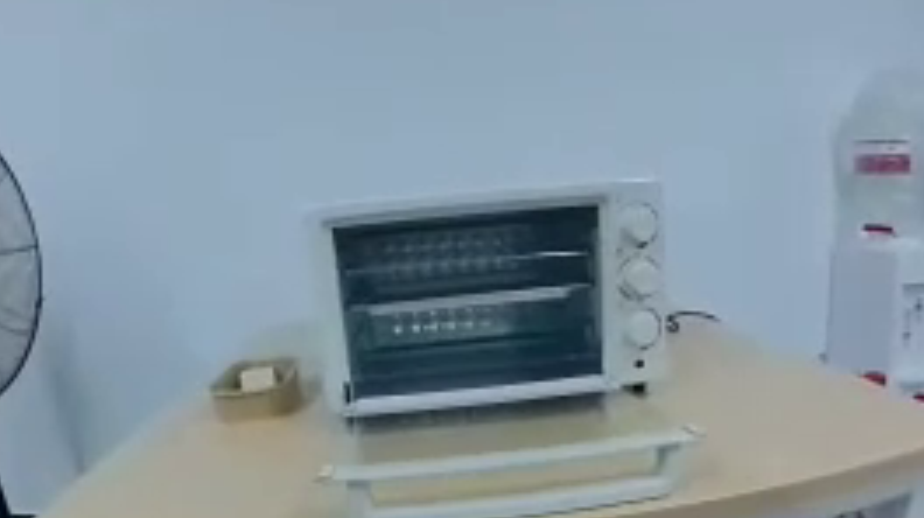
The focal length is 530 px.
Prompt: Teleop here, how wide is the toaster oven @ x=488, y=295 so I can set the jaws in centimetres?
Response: 25 centimeters

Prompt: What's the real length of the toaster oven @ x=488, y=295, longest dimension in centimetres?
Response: 41 centimeters

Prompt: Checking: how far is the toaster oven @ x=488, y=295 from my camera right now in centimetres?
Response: 63 centimeters

